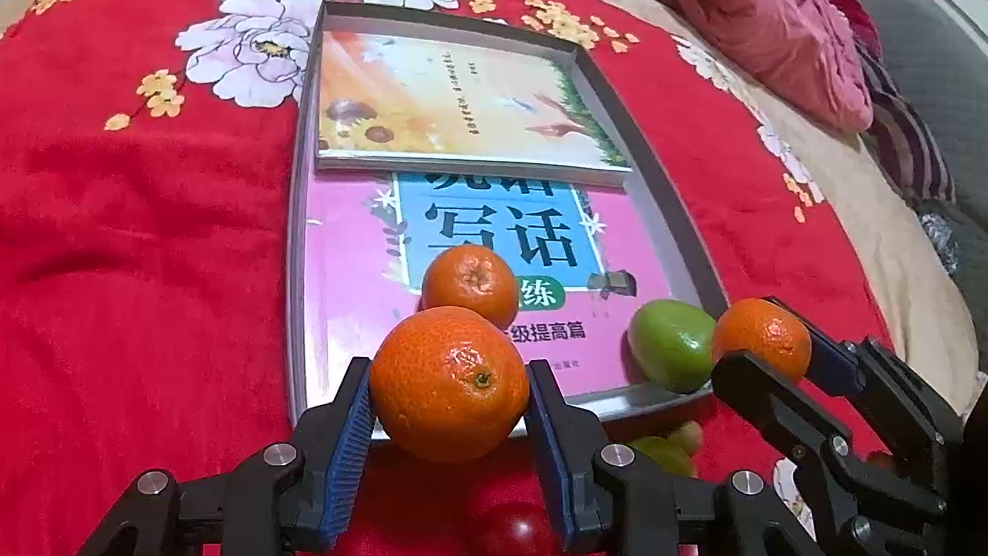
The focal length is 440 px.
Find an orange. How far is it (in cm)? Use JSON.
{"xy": [448, 388], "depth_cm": 9.4}
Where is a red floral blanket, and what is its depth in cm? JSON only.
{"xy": [91, 201], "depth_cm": 17.5}
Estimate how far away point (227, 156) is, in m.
0.210
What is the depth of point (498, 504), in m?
0.158
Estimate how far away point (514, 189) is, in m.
0.258
